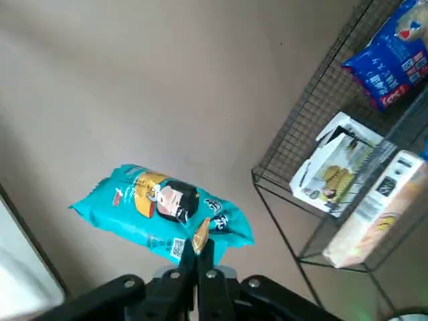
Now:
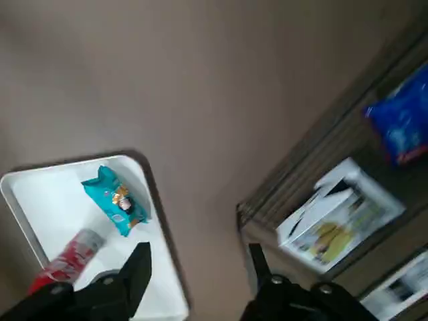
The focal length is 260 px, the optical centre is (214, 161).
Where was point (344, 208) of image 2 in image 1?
[342, 149]
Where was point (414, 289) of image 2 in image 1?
[395, 184]
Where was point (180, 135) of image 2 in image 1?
[194, 114]
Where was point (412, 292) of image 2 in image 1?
[393, 188]
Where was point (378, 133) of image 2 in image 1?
[360, 82]
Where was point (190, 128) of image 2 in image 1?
[202, 107]
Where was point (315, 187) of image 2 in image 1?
[316, 142]
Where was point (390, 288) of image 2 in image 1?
[376, 190]
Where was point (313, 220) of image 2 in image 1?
[317, 166]
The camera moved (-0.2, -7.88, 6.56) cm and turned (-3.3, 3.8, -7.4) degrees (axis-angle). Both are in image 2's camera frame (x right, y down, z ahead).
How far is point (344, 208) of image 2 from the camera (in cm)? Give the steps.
Match in image 1: (342, 149)
Lens distortion: small
Without the rotation = (342, 149) rotated by (3.3, -3.8, 7.4) degrees = (323, 150)
Shift in y = 150 − 208 = -58 px
Pixels from centre = 150 − 161 = -11 px
Depth = (focal length × move down − pixels from centre × move ahead) ÷ shift = (260 × (-7.88) − (-11) × 6.56) ÷ (-58) = (-2048.8 − (-72.16)) ÷ (-58) = -1976.64 ÷ (-58) = 34.1 cm
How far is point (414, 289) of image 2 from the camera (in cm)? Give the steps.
Match in image 1: (395, 184)
Lens distortion: small
Without the rotation = (395, 184) rotated by (3.3, -3.8, 7.4) degrees = (366, 189)
Shift in y = 189 − 289 = -100 px
Pixels from centre = 189 − 161 = 28 px
Depth = (focal length × move down − pixels from centre × move ahead) ÷ shift = (260 × (-7.88) − 28 × 6.56) ÷ (-100) = (-2048.8 − 183.68) ÷ (-100) = -2232.48 ÷ (-100) = 22.3 cm
